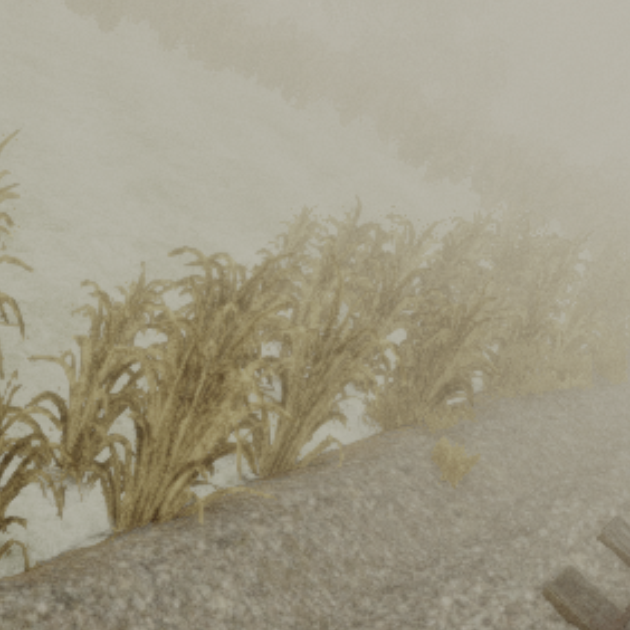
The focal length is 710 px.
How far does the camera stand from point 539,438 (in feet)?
25.2

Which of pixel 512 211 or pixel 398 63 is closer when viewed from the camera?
pixel 512 211

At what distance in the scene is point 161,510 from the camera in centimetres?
466

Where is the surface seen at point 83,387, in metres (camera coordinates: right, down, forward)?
(-1.51, 0.45, 4.67)

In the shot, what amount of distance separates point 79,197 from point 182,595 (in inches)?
272

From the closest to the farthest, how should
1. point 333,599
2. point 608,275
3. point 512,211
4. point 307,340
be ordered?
point 333,599 < point 307,340 < point 608,275 < point 512,211

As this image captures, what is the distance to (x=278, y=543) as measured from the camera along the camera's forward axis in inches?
180

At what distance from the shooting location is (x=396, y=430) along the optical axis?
23.7 ft

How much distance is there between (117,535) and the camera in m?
4.59

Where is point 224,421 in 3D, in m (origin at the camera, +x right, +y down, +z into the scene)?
(-0.54, 0.58, 4.28)

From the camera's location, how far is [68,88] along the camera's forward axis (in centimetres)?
1331

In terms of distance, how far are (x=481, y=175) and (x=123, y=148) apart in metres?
13.2

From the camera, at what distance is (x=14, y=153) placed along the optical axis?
9.75 m

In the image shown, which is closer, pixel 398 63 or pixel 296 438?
pixel 296 438

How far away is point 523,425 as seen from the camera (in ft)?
25.5

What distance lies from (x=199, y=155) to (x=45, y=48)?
16.3ft

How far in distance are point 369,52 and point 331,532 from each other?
97.1 ft

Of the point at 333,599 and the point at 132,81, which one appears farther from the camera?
the point at 132,81

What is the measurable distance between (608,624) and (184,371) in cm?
314

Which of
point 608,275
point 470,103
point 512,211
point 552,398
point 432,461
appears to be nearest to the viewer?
point 432,461

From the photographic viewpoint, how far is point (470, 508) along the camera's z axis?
5.96 meters

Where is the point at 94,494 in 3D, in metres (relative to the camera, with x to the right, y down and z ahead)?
(-1.65, 1.29, 5.52)
